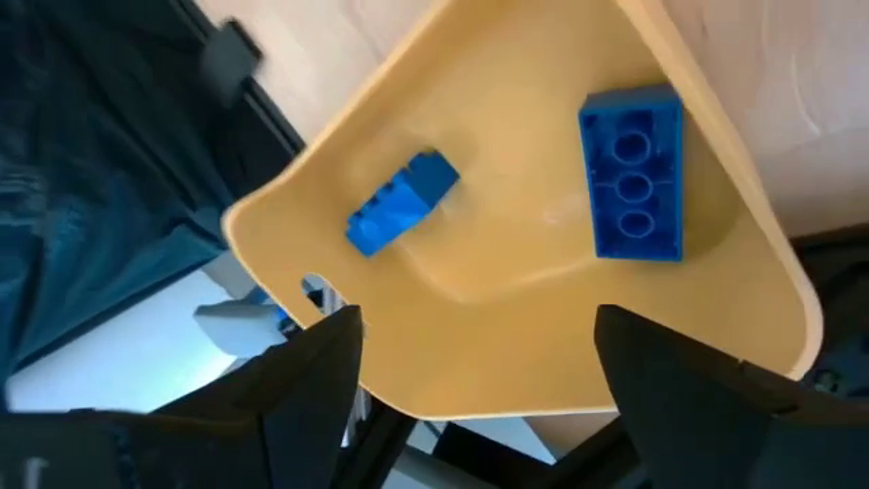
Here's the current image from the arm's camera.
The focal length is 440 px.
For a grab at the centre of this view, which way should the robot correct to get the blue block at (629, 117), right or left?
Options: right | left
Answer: right
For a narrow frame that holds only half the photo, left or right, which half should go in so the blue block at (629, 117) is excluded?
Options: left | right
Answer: left
